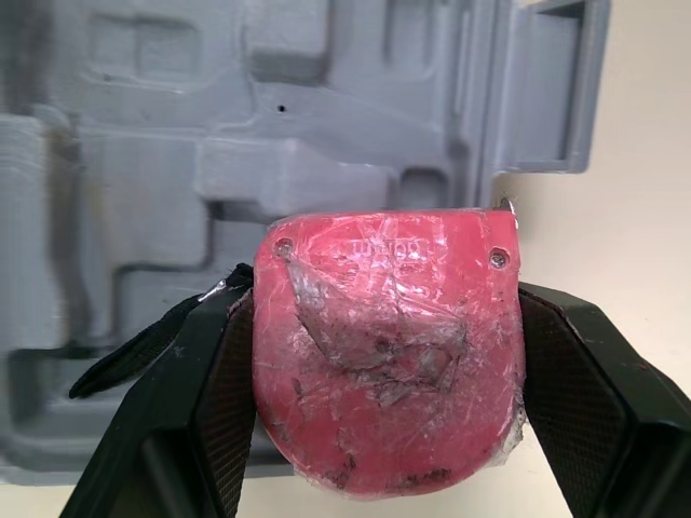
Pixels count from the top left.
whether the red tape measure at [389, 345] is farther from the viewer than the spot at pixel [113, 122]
No.
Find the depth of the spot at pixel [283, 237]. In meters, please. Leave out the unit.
0.088
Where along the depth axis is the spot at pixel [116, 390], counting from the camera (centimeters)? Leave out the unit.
11.0
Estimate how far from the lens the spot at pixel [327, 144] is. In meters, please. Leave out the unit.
0.107
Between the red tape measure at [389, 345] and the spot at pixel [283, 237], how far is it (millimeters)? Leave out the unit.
31
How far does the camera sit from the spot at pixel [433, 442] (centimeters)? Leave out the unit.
7.8
